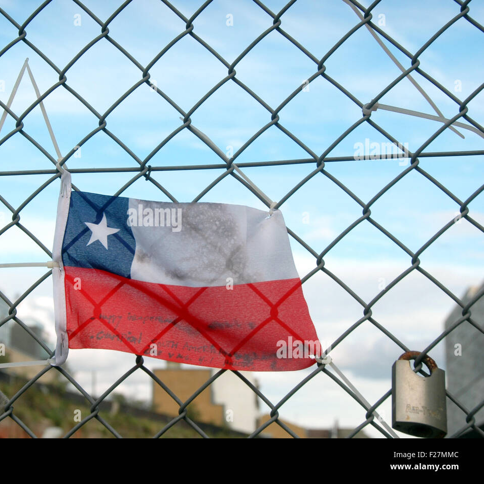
Estimate the actual length of the padlock.
Answer: ~69mm.
If you measured the chilean flag with a tape, what would you get along its longest side?
Answer: ~220mm.
Tell me if the padlock is wider than 70mm. Return a boolean.
Answer: False
What is the direct line distance between the padlock at (418,399) and the chilean flag at (179,282)?
Answer: ~211mm.
